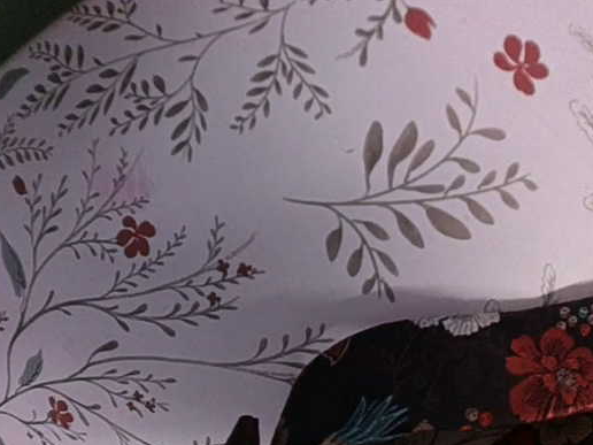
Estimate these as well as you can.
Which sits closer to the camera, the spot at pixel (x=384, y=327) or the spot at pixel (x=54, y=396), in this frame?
It's the spot at pixel (x=384, y=327).
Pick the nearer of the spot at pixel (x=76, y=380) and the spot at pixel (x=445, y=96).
Closer: the spot at pixel (x=445, y=96)
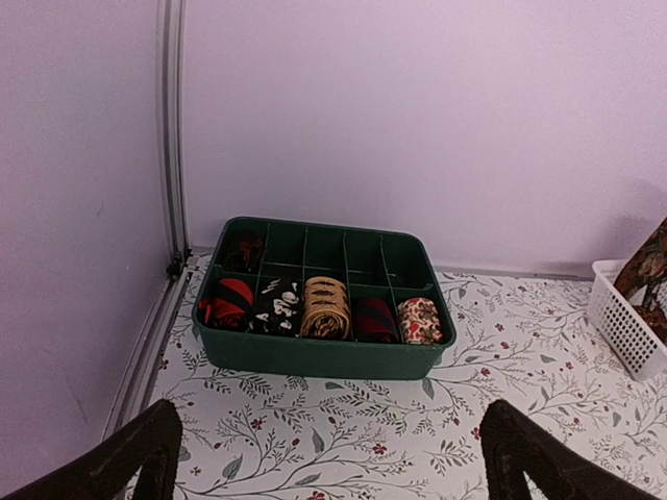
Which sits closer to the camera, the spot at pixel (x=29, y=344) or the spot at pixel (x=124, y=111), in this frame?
It's the spot at pixel (x=29, y=344).
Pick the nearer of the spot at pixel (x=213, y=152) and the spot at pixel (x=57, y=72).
Closer: the spot at pixel (x=57, y=72)
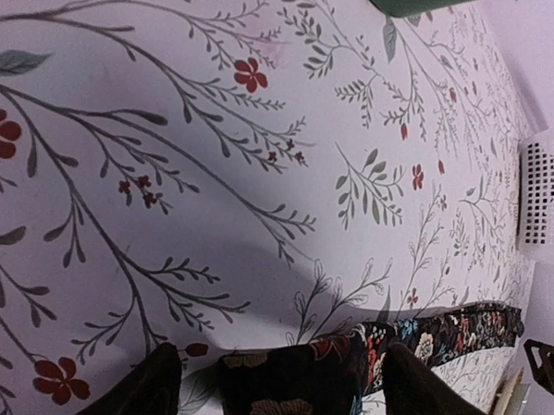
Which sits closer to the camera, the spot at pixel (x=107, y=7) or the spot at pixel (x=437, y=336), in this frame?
It's the spot at pixel (x=107, y=7).
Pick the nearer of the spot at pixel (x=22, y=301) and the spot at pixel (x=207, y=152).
Closer: the spot at pixel (x=22, y=301)
